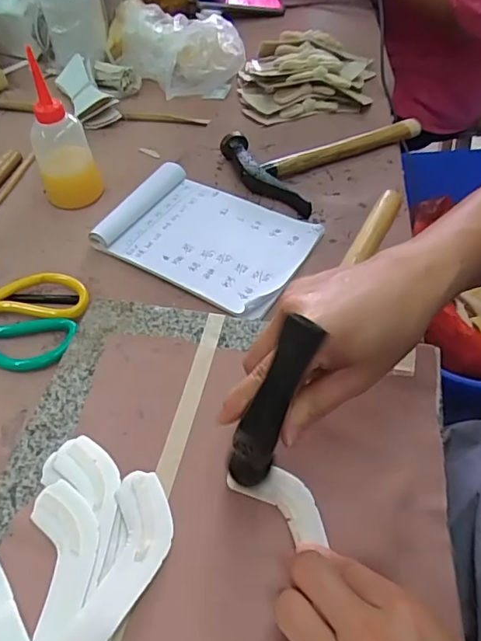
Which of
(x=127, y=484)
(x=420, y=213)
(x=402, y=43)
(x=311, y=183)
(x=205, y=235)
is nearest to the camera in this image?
(x=127, y=484)

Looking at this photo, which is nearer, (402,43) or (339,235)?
(339,235)

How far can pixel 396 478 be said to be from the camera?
34.9 cm

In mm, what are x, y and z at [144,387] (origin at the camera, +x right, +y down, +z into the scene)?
(-76, 52, 398)

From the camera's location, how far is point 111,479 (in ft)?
1.137

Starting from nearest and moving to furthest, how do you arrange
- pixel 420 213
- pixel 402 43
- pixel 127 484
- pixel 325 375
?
pixel 325 375, pixel 127 484, pixel 402 43, pixel 420 213

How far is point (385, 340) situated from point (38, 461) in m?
0.254

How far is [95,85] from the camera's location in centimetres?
70.6

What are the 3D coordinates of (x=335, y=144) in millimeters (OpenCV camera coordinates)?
(114, -212, 607)

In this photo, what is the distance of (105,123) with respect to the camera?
678mm

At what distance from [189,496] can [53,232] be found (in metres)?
0.352

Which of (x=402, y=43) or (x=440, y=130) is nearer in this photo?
(x=402, y=43)

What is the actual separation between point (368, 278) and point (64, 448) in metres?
0.239

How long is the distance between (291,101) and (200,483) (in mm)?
528

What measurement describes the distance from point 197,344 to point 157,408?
0.212 feet

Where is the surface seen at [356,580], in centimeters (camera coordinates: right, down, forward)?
(5.8, 13.1, 26.8)

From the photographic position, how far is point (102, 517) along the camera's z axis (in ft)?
1.084

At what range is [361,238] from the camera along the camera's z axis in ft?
1.211

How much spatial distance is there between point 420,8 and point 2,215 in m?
0.784

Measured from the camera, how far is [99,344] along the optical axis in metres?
0.425

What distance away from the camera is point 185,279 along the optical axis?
0.489 m

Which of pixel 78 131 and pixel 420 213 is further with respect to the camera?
pixel 420 213

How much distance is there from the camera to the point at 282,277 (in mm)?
491
